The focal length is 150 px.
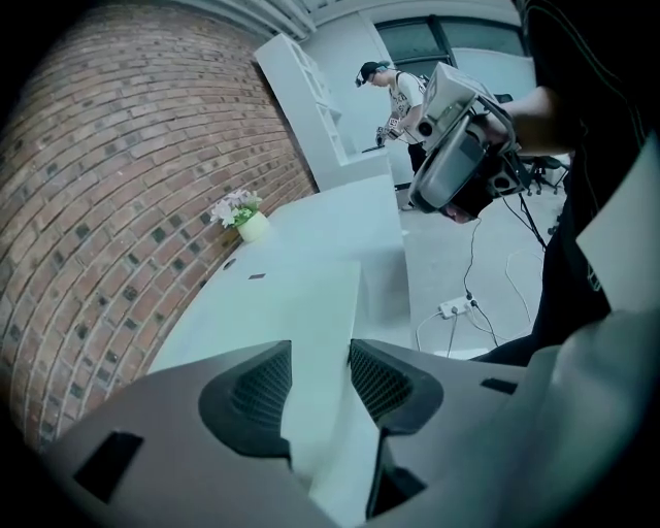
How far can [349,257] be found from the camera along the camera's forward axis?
0.284 m

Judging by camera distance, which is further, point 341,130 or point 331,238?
point 341,130

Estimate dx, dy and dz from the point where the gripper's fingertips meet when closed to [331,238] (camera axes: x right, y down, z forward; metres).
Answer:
(0.006, -0.114, 0.247)

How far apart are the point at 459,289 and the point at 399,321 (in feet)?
3.102

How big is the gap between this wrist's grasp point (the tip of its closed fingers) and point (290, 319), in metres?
0.045

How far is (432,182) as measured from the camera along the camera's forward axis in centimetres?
9.6

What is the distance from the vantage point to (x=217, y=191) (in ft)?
1.763

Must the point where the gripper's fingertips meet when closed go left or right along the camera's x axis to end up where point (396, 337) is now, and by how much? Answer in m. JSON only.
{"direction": "right", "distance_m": 0.069}

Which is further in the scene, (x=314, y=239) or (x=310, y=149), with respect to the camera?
(x=310, y=149)

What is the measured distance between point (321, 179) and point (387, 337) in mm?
1281

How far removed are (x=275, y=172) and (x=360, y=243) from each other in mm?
871

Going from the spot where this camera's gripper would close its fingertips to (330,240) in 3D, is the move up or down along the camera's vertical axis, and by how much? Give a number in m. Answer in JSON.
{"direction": "up", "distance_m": 0.108}

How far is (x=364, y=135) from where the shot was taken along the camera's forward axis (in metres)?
1.576

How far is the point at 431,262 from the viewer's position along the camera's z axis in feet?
3.224

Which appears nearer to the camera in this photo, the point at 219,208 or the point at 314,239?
the point at 314,239

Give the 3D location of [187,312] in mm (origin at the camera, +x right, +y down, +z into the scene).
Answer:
(-436, 152, 382)

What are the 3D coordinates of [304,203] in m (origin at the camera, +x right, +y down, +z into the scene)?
(-0.094, -0.276, 0.668)

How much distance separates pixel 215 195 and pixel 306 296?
0.665 m

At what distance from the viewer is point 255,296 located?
0.166 m

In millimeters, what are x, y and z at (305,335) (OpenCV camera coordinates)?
(-16, 56, 117)

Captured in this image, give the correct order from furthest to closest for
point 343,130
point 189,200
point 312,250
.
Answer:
point 343,130, point 189,200, point 312,250

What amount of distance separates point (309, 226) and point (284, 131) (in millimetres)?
1058

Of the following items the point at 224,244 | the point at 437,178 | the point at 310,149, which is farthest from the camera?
the point at 310,149

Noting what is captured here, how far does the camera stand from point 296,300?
142 mm

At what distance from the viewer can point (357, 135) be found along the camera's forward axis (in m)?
1.592

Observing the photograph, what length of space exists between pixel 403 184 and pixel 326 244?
218.4 centimetres

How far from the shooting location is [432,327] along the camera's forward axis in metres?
0.691
